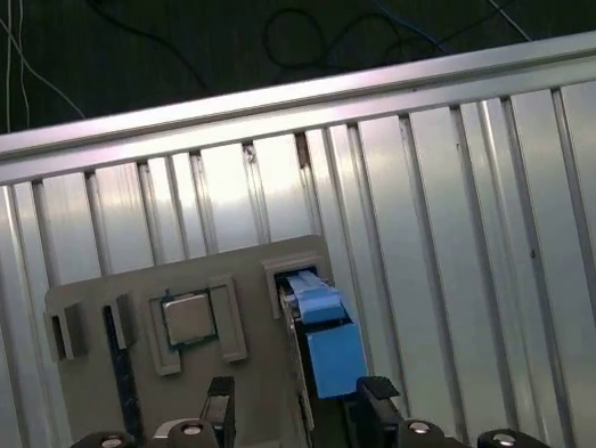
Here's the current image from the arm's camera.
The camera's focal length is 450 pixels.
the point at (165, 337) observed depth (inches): 12
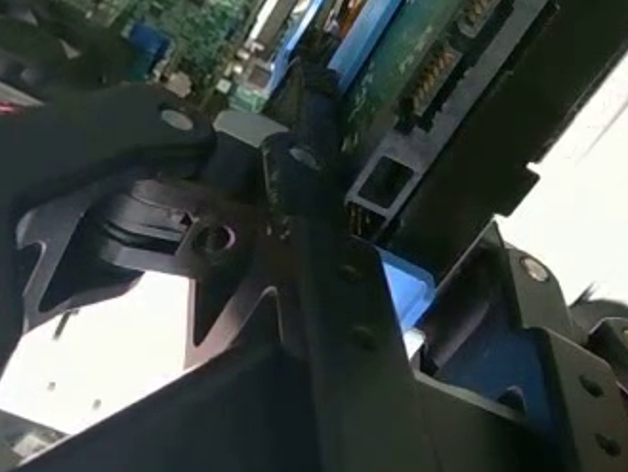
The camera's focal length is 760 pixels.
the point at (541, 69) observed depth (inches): 4
